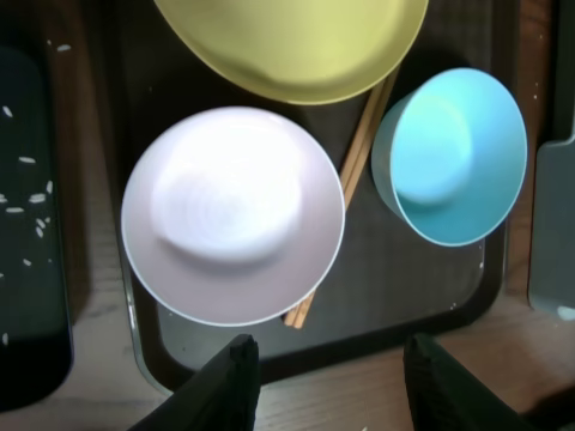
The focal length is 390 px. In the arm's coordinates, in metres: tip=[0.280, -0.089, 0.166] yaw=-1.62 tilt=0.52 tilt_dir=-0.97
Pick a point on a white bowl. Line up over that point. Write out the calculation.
White bowl: pixel (234, 208)
Going straight down, the gripper lands at: (215, 231)
Offset right in the image ≈ 0.011 m
Offset up in the image ≈ 0.015 m
Image right, in the arm's axes = (cos(yaw), sin(yaw)) = (cos(-1.62), sin(-1.62)) = (-0.049, -0.999)
Image up, in the arm's axes = (-sin(yaw), cos(yaw)) = (0.999, -0.049)
Move = offset right * image right + offset up * image up = 0.011 * (-0.049, -0.999) + 0.015 * (0.999, -0.049) = (0.014, -0.012) m
Goal = tip + move = (0.280, -0.089) + (0.014, -0.012) = (0.294, -0.101) m
Distance to move = sqrt(0.014^2 + (-0.012)^2) = 0.018 m
Lined up to begin with (within 0.02 m)? 0.018 < 0.02, so yes
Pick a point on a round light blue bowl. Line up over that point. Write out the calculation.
Round light blue bowl: pixel (449, 156)
Going straight down, the gripper lands at: (215, 231)
Offset right in the image ≈ 0.184 m
Offset up in the image ≈ 0.050 m
Image right, in the arm's axes = (cos(yaw), sin(yaw)) = (cos(-1.62), sin(-1.62)) = (-0.049, -0.999)
Image up, in the arm's axes = (-sin(yaw), cos(yaw)) = (0.999, -0.049)
Move = offset right * image right + offset up * image up = 0.184 * (-0.049, -0.999) + 0.050 * (0.999, -0.049) = (0.041, -0.186) m
Goal = tip + move = (0.280, -0.089) + (0.041, -0.186) = (0.321, -0.275) m
Distance to move = sqrt(0.041^2 + (-0.186)^2) = 0.190 m
Lined up to begin with (within 0.02 m)? 0.190 >= 0.02, so no
